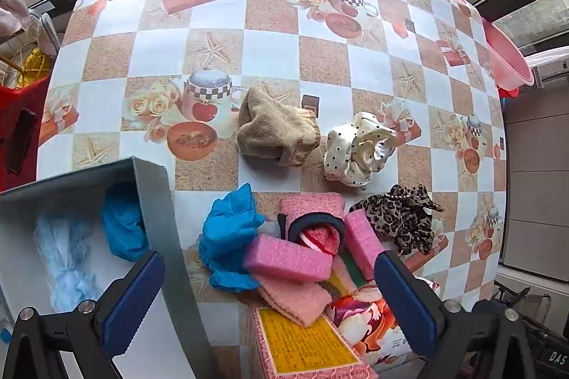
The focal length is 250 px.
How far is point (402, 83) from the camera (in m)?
0.289
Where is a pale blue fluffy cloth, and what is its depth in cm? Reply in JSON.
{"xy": [59, 235], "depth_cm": 18.6}
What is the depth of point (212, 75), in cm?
24.9
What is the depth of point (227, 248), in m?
0.198
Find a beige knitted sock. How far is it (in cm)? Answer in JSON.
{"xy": [274, 131], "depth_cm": 20.7}
